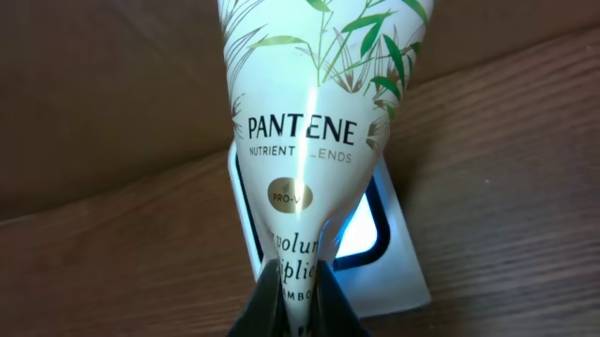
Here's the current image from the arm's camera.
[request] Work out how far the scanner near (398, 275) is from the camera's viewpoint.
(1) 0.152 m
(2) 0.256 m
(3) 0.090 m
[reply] (1)
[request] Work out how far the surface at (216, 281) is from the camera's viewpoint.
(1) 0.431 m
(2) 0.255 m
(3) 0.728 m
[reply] (2)
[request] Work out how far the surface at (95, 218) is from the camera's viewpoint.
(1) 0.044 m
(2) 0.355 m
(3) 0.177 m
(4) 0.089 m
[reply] (2)
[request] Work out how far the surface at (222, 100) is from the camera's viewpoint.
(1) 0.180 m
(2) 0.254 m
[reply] (2)
